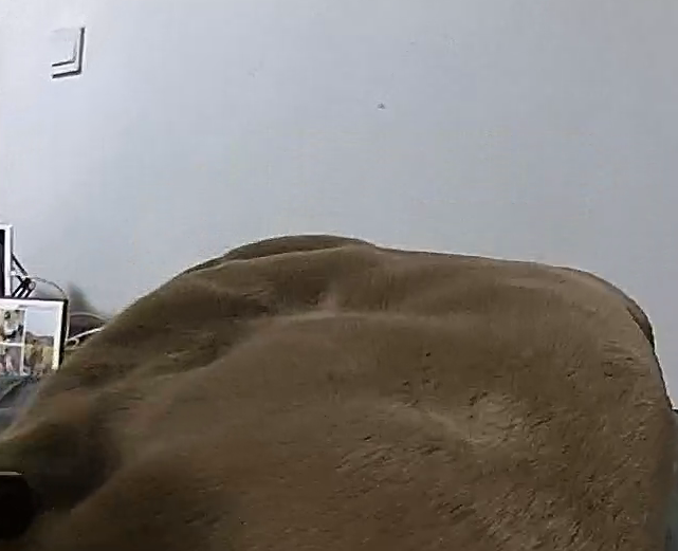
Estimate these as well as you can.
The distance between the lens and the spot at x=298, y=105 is 38.3 inches.
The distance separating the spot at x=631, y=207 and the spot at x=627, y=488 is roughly 28.8 inches.
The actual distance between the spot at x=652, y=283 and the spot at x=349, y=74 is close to 20.4 inches.
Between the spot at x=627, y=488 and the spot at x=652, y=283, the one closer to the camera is the spot at x=627, y=488.
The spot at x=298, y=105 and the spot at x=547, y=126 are 14.3 inches apart.
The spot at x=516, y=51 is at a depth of 32.6 inches.
